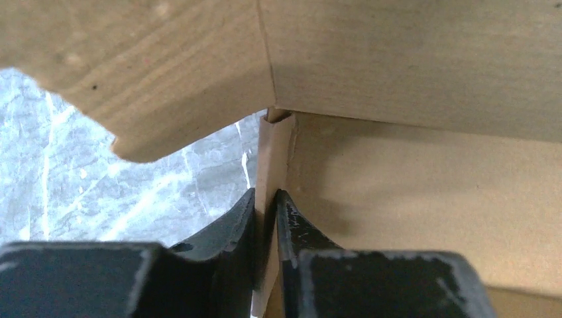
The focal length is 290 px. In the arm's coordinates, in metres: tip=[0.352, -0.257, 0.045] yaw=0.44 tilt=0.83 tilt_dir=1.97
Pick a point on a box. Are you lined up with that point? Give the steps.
Box: pixel (439, 179)
Going straight down, the gripper lands at: (268, 185)
Error right in the picture ≈ 0.109 m
Error up in the picture ≈ 0.005 m
Picture right, in the arm's axes = (cos(yaw), sin(yaw)) = (cos(0.44), sin(0.44)) = (0.905, 0.426)
Picture up, in the arm's axes = (-sin(yaw), cos(yaw)) = (-0.426, 0.905)
Move = error right * picture right + error up * picture up = 0.109 * (0.905, 0.426) + 0.005 * (-0.426, 0.905) = (0.097, 0.051) m
Goal = tip + move = (0.352, -0.257) + (0.097, 0.051) = (0.449, -0.206) m
Distance to move = sqrt(0.097^2 + 0.051^2) = 0.110 m
Lined up (within 0.02 m)? 0.110 >= 0.02, so no
